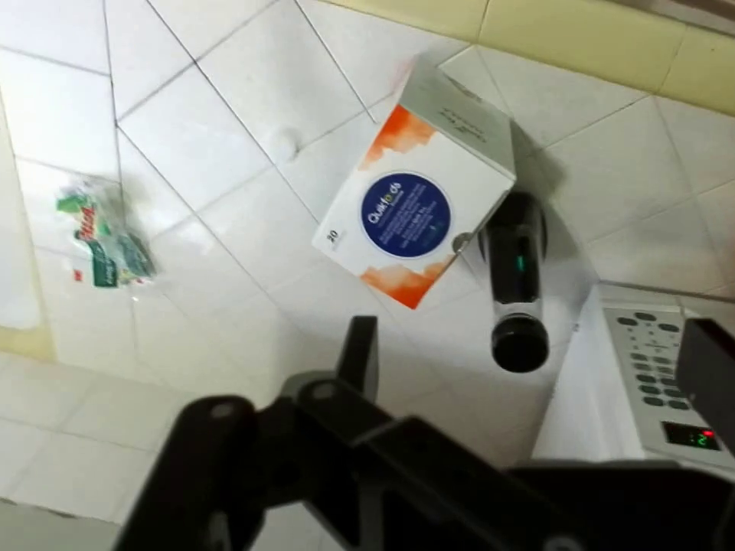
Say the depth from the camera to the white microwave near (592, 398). approx. 48.4 cm
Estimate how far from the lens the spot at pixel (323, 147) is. approx. 52.9 cm
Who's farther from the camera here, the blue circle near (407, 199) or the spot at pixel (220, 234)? the spot at pixel (220, 234)
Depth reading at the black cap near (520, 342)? approx. 37.7 cm
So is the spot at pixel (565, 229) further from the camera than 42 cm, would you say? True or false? true
